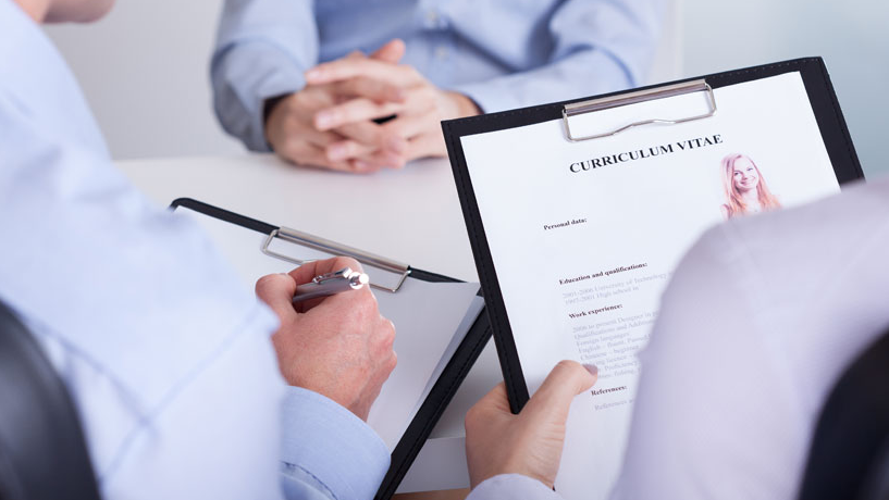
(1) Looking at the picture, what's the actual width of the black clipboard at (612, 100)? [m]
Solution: About 0.247 m.
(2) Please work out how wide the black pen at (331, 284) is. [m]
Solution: About 0.013 m.
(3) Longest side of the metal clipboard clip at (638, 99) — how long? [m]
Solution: About 0.098 m.
